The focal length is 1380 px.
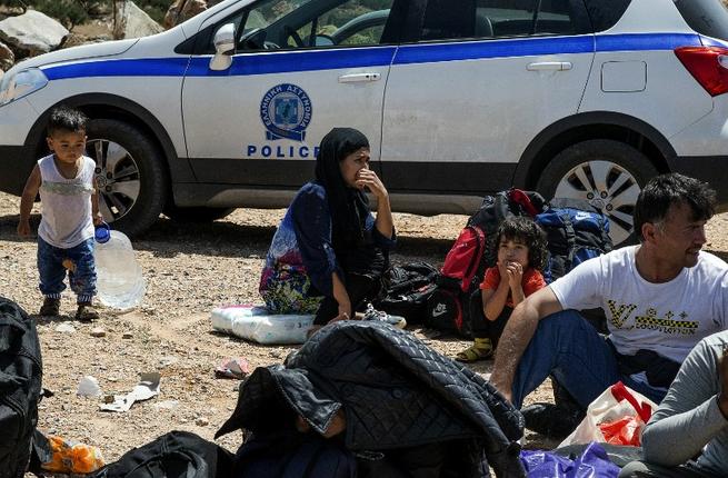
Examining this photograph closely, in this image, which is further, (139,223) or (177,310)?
(139,223)

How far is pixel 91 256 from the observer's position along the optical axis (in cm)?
717

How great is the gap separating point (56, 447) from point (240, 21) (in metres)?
4.77

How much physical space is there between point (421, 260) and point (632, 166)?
5.04 feet

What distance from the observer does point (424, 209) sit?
870 cm

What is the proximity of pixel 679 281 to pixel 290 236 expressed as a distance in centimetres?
263

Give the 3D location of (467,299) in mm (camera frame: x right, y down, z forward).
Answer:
(512, 300, 6832)

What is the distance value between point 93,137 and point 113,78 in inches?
16.2

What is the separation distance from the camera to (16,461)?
4207 mm

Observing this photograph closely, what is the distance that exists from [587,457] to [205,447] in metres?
1.20

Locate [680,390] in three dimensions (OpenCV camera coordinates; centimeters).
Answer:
(88, 42, 382)

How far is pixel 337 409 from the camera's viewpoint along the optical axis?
12.4 ft

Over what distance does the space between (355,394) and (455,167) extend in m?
4.84

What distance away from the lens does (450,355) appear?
6629 millimetres

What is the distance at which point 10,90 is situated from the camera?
929 centimetres

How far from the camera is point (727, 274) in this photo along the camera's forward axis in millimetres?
4766

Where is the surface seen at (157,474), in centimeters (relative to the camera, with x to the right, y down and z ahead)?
(-59, 67, 395)

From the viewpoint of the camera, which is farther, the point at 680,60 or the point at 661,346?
the point at 680,60

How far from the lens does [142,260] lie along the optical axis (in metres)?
8.68

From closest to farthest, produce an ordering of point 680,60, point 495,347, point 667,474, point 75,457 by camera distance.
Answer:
point 667,474
point 75,457
point 495,347
point 680,60

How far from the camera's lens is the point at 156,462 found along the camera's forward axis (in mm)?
3984

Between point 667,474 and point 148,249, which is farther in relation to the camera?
point 148,249

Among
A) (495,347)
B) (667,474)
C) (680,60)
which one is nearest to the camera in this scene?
(667,474)
